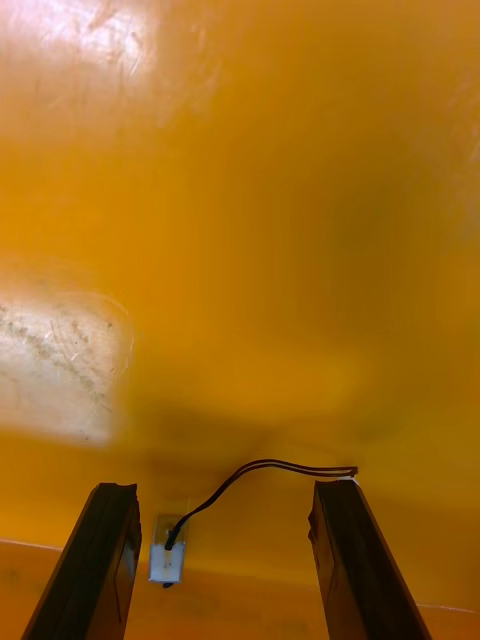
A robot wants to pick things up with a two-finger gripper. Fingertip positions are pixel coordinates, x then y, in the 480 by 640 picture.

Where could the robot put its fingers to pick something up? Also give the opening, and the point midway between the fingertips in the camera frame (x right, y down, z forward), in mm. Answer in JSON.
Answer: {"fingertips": [[117, 525], [220, 541]], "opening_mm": 34, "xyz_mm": [-20, 73, 128]}

